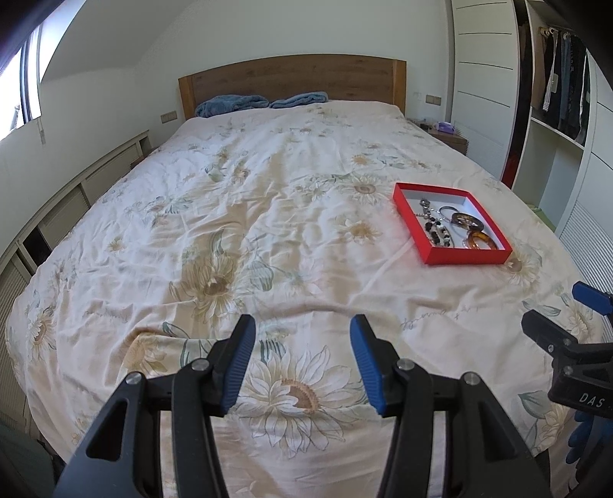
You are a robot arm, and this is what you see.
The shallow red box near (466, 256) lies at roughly 32.3 cm from the camera.
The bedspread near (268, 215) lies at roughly 46.6 cm from the camera.
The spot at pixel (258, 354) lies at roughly 25.2 cm from the camera.
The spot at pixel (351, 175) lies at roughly 57.2 cm from the camera.
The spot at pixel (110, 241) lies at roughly 43.8 cm from the camera.
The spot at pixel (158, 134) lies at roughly 167.0 cm from the camera.
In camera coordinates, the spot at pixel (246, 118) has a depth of 123.3 cm.
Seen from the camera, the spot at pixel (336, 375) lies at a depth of 21.5 cm.
